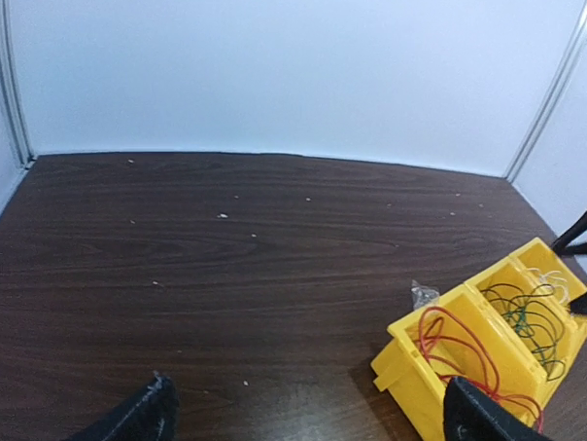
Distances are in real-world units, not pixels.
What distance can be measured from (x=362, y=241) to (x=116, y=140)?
47.9 cm

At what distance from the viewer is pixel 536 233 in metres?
0.587

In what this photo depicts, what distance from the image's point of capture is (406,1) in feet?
1.545

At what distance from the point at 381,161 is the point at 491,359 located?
20.03 inches

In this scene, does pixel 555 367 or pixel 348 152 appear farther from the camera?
pixel 348 152

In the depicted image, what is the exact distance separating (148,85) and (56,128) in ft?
0.679

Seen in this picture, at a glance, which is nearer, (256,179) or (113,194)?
(113,194)

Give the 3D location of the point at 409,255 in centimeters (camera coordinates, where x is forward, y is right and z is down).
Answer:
(45.6, 17.0, 5.1)

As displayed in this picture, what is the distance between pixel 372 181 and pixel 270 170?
0.628 ft

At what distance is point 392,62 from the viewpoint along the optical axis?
1.804ft

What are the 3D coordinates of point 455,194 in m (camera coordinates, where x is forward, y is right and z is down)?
(0.630, 0.340, -0.057)

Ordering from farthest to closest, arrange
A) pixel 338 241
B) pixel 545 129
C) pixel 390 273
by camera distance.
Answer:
pixel 545 129 → pixel 338 241 → pixel 390 273

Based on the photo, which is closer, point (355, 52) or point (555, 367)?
point (555, 367)

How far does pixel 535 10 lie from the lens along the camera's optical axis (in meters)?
0.483

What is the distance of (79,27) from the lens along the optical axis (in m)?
0.395

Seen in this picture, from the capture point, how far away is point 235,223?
44.3 cm

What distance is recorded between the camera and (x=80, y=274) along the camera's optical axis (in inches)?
12.97

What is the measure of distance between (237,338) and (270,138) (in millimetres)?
408

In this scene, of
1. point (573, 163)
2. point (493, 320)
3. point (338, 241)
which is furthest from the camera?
point (573, 163)

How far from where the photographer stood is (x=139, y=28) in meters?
0.428

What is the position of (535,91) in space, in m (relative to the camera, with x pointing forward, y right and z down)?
(0.630, 0.612, -0.333)

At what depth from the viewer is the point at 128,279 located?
1.116 feet

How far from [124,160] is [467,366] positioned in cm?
59.6
